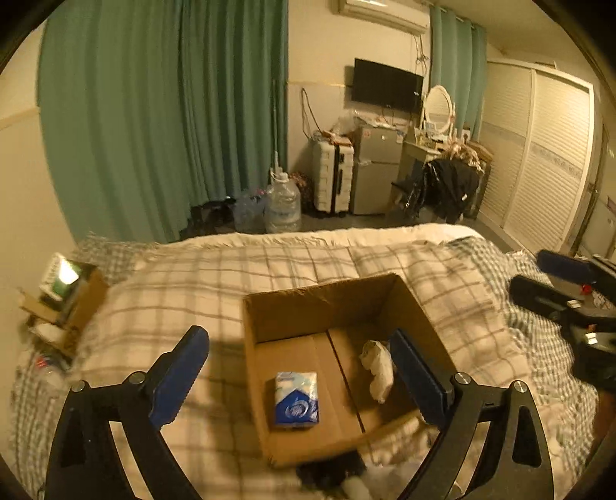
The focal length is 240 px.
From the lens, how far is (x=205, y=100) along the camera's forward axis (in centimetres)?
161.3

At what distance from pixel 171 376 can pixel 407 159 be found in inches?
91.93

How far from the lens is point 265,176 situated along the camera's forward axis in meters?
2.181

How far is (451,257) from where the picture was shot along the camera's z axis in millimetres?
427

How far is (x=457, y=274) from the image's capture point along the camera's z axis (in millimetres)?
374

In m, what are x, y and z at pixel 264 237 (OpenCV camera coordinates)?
(-0.097, -0.071, 0.662)

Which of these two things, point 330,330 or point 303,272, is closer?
point 330,330

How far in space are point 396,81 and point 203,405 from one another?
2503mm

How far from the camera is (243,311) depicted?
254 millimetres

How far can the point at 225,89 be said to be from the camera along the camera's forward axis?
157.5 centimetres

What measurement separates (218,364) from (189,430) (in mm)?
99

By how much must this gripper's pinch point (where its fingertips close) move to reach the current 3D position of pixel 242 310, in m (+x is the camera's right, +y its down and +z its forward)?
(-0.063, 0.018, 0.124)

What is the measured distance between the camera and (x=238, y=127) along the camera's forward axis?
72.68 inches

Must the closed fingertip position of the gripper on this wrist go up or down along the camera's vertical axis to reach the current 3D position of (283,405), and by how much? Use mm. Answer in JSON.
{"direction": "down", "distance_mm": 139}

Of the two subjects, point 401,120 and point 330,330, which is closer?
point 330,330

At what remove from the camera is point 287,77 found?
158.8cm

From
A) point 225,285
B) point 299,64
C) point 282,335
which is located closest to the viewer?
point 282,335

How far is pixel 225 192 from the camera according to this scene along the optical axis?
7.262 feet

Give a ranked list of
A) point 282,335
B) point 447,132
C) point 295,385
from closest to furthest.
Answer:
1. point 295,385
2. point 282,335
3. point 447,132

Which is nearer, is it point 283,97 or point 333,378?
point 333,378

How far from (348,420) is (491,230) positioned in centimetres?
277.6

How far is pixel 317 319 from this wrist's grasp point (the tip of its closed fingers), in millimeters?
211

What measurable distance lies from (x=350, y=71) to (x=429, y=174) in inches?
50.55

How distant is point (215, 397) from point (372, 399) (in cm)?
20.7

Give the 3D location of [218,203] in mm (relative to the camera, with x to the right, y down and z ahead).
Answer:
(-788, -584, 2169)

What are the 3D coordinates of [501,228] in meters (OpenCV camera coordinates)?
(2.218, -0.383, 1.874)

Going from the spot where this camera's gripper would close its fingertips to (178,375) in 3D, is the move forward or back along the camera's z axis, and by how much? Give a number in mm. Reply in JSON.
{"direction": "back", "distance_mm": 54}
